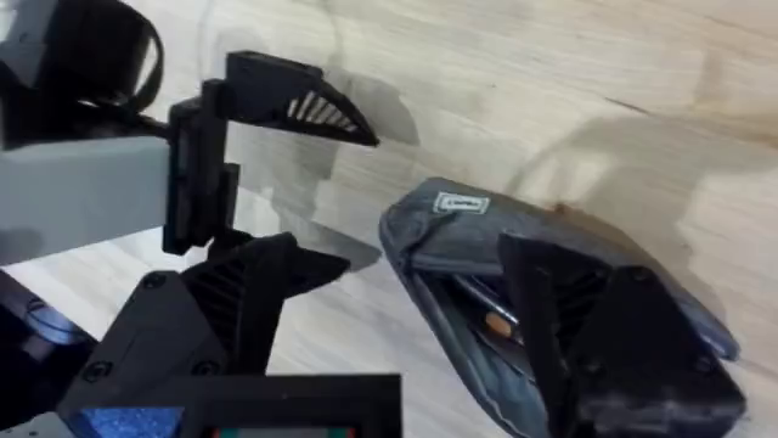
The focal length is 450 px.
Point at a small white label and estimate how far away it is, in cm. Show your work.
Pixel: (450, 202)
Edge pixels: (435, 202), (489, 204)
Apparent size = √((489 − 435)² + (204 − 202)²) = 54 px
Real size ≈ 3.8 cm
Depth = focal length × real size ÷ apparent size = 450 × 3.8 ÷ 54 = 31.7 cm
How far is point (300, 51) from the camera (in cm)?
40.4
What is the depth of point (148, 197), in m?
0.271
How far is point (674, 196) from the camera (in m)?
0.302
